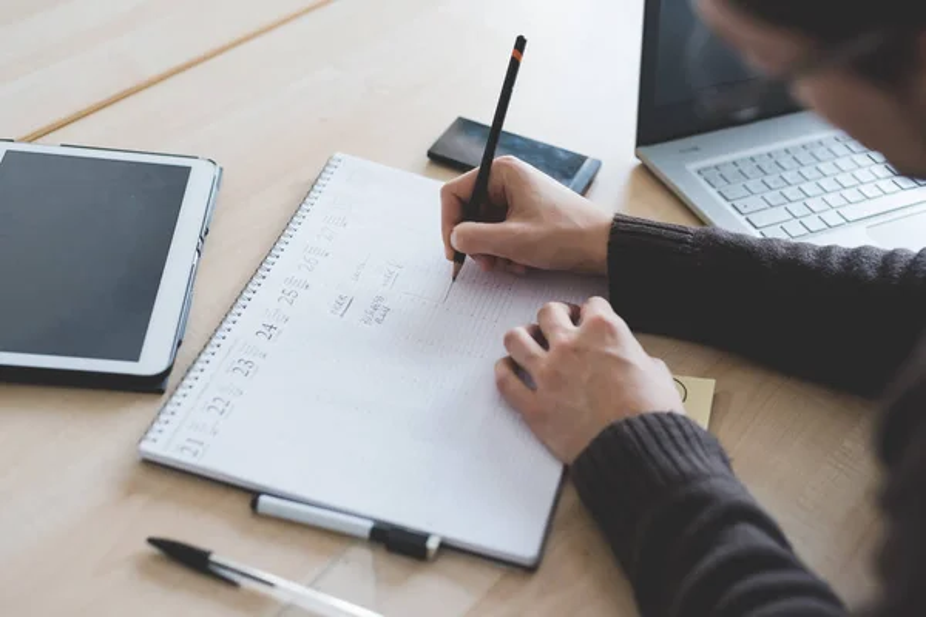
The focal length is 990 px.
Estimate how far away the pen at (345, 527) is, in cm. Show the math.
Edge pixels: (251, 501), (437, 550)
True size parallel to the image plane ~ 13.5 cm
Apparent size = sqrt((437 - 251)**2 + (550 - 501)**2) = 192 px
Distance from the camera = focal length * true size / apparent size = 990 * 13.5 / 192 = 69.6 cm
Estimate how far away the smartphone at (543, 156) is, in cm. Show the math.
Edge pixels: (438, 138), (590, 186)
True size parallel to the image plane ~ 16.7 cm
Apparent size = sqrt((590 - 438)**2 + (186 - 138)**2) = 159 px
Distance from the camera = focal length * true size / apparent size = 990 * 16.7 / 159 = 104.0 cm
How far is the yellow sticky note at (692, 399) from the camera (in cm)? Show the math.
Edge pixels: (703, 377), (703, 428)
True size parallel to the image plane ~ 4.1 cm
Apparent size = 428 - 377 = 51 px
Distance from the camera = focal length * true size / apparent size = 990 * 4.1 / 51 = 79.6 cm
